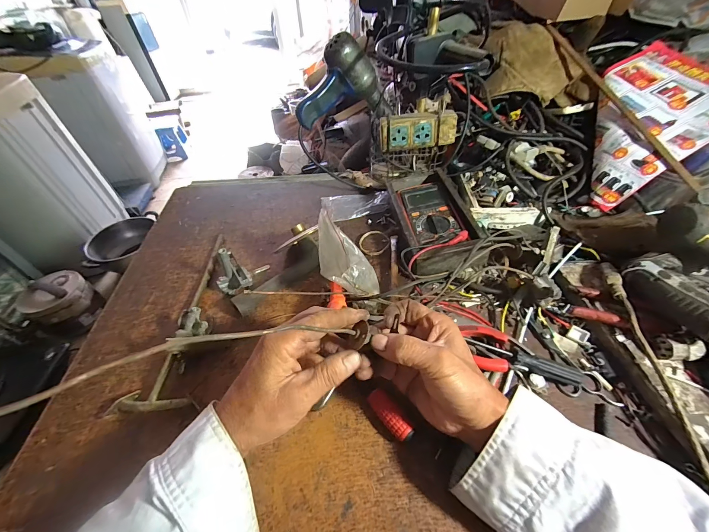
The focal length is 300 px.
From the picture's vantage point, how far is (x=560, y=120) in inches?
22.61

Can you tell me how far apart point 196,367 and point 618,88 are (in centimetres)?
79.1

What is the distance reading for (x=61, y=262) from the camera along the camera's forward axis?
1318mm

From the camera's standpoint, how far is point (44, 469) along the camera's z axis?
0.959 ft

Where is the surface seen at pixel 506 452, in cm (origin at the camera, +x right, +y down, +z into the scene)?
(12.0, 14.6, 23.7)

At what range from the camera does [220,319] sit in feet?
1.330

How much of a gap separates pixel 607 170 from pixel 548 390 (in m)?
0.386

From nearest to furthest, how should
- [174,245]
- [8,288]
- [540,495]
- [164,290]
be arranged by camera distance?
[540,495], [164,290], [174,245], [8,288]

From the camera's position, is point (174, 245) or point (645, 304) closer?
point (645, 304)

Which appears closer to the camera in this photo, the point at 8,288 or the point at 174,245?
the point at 174,245

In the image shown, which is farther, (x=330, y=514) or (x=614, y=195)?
(x=614, y=195)

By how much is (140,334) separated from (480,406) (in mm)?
410

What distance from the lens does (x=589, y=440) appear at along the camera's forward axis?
0.802 feet

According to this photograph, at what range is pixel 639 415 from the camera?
1.062 ft

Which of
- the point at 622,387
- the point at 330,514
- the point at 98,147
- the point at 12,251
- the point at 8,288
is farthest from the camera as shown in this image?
the point at 98,147

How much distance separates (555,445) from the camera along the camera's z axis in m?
0.235

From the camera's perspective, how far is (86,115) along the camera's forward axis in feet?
5.408

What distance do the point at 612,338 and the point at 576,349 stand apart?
3.9 centimetres

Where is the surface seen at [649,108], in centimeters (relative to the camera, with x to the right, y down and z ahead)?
(48.1, -25.6, 49.1)

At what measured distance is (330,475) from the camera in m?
0.291

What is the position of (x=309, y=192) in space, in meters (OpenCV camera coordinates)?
(-0.091, -0.148, 0.610)

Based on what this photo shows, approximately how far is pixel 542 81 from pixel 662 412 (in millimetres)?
540
